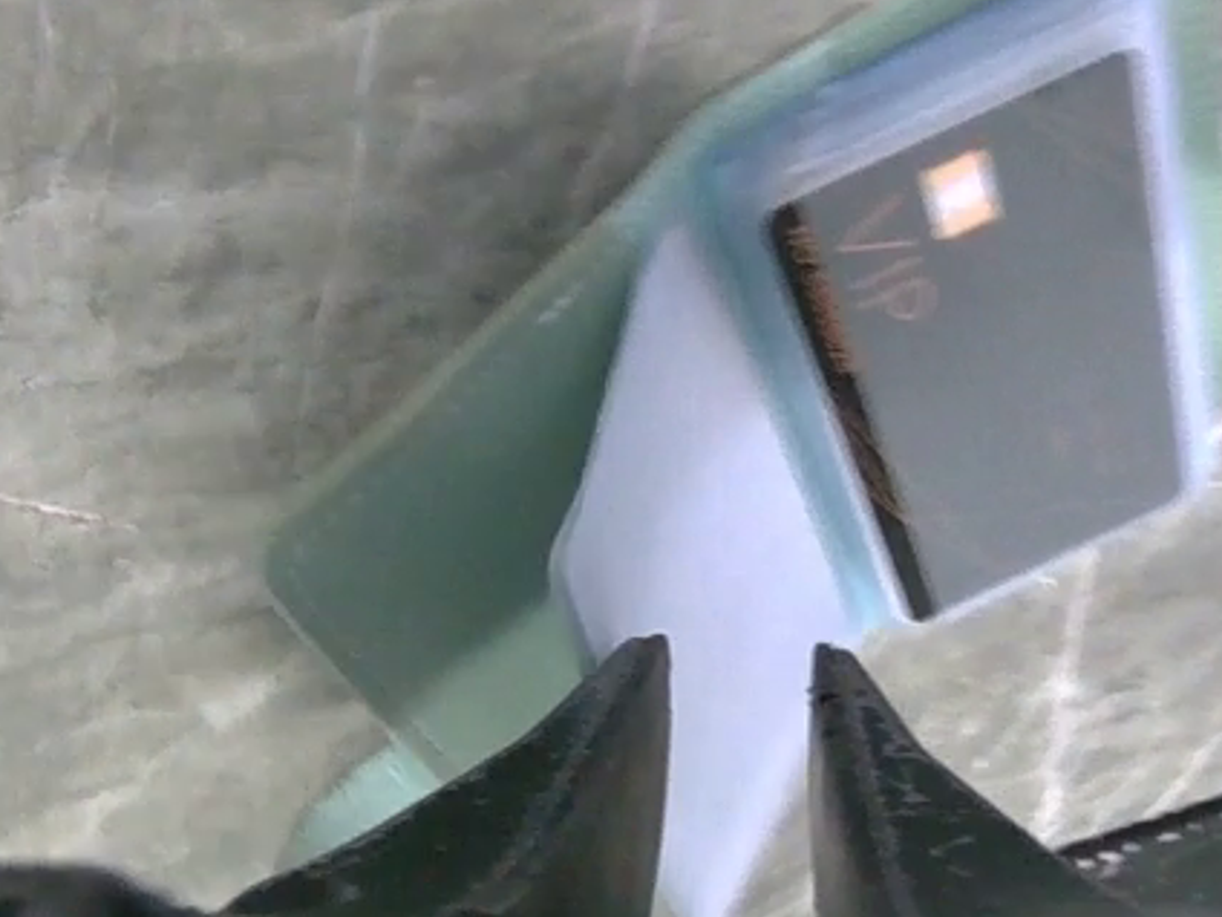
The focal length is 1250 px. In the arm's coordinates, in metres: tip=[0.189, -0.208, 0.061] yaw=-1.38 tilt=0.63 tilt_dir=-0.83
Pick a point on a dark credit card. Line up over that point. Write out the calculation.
Dark credit card: pixel (1027, 327)
Going straight down, the gripper lands at: (654, 572)
Offset right in the image: about 0.062 m
Offset up in the image: about 0.021 m
Image right, in the arm's axes = (cos(yaw), sin(yaw)) = (cos(-1.38), sin(-1.38)) = (0.190, -0.982)
Image up, in the arm's axes = (-sin(yaw), cos(yaw)) = (0.982, 0.190)
Move = offset right * image right + offset up * image up = 0.062 * (0.190, -0.982) + 0.021 * (0.982, 0.190) = (0.032, -0.057) m
Target = tip + move = (0.189, -0.208) + (0.032, -0.057) = (0.221, -0.265) m
Distance to move = sqrt(0.032^2 + (-0.057)^2) = 0.065 m
Lined up before the move (within 0.02 m)? 0.065 >= 0.02, so no
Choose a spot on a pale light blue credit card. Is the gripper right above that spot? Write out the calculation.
Pale light blue credit card: pixel (710, 557)
Going straight down, the gripper lands at: (654, 572)
Offset right in the image: about 0.011 m
Offset up in the image: about -0.005 m
Image right, in the arm's axes = (cos(yaw), sin(yaw)) = (cos(-1.38), sin(-1.38)) = (0.190, -0.982)
Image up, in the arm's axes = (-sin(yaw), cos(yaw)) = (0.982, 0.190)
Move = offset right * image right + offset up * image up = 0.011 * (0.190, -0.982) + (-0.005) * (0.982, 0.190) = (-0.003, -0.012) m
Target = tip + move = (0.189, -0.208) + (-0.003, -0.012) = (0.186, -0.220) m
Distance to move = sqrt((-0.003)^2 + (-0.012)^2) = 0.012 m
Lined up (within 0.02 m)? 0.012 < 0.02, so yes
